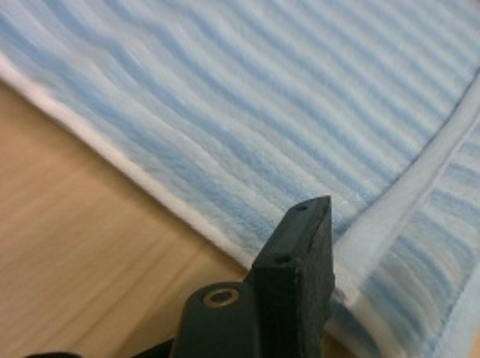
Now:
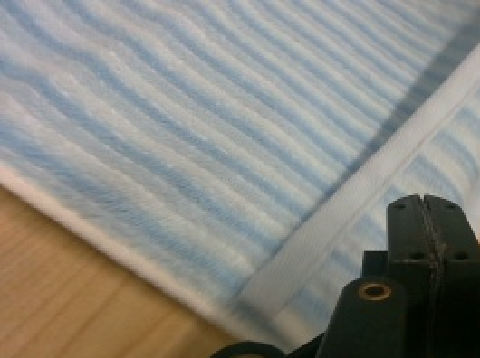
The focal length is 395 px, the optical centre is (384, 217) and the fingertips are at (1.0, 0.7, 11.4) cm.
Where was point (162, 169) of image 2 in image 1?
[218, 131]
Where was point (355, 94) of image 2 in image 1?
[403, 77]
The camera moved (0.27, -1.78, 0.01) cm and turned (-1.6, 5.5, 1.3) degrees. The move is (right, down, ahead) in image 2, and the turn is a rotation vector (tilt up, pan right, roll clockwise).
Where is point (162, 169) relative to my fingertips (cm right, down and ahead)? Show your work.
Match in image 1: (218, 131)
Lens distortion: small
With the camera's turn undone = (218, 131) rotated by (1.6, -5.5, -1.3) degrees = (168, 119)
Parallax in y = 119 - 169 = -50 px
Pixels from centre = 119 - 217 = -98 px
Depth = (focal length * move down - pixels from centre * move ahead) / parallax = (395 * (-1.78) - (-98) * 0.01) / (-50) = (-703.1 - (-0.98)) / (-50) = -702.12 / (-50) = 14.0 cm
Right of the camera = (x - centre x) * depth / focal length = (162 - 384) * 14.0 / 395 = -7.9 cm
Down from the camera = (y - centre y) * depth / focal length = (169 - 217) * 14.0 / 395 = -1.7 cm
From the fingertips = (right, down, depth) - fingertips = (-7.9, -1.7, 14.0) - (1.0, 0.7, 11.4) = (-8.9, -2.4, 2.6) cm
Between the fingers? no
